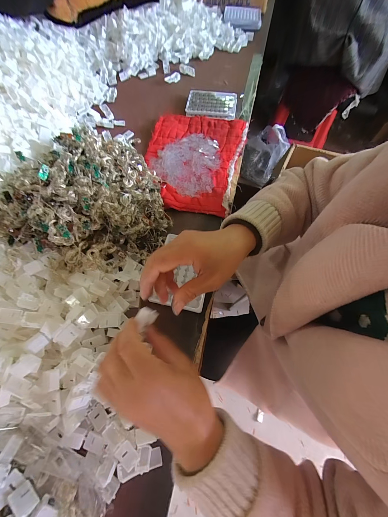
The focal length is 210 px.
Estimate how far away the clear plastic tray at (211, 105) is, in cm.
56.6
